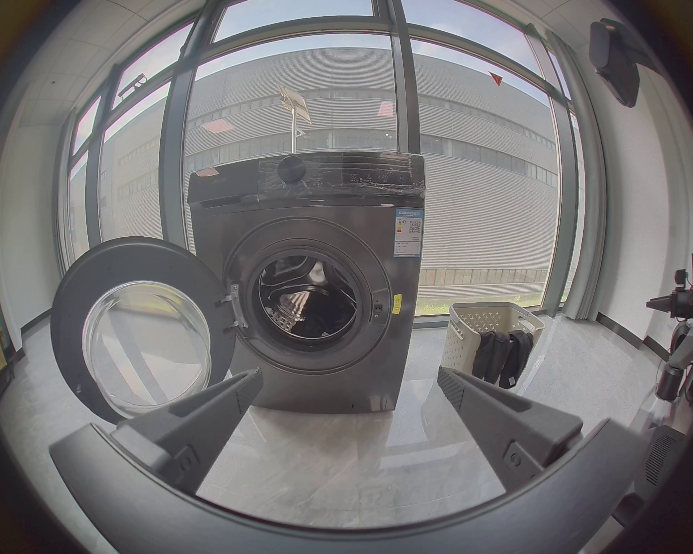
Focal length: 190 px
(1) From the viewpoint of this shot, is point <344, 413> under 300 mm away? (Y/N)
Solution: N
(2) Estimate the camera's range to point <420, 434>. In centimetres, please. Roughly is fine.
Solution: That's 52 cm.
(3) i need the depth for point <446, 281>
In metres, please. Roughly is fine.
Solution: Looks like 1.15 m.
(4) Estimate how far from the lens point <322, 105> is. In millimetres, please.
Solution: 836 mm from the camera.
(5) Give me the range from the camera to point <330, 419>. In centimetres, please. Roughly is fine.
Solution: The depth is 60 cm.
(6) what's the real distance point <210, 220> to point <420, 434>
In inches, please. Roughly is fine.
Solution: About 37 in, straight-line.
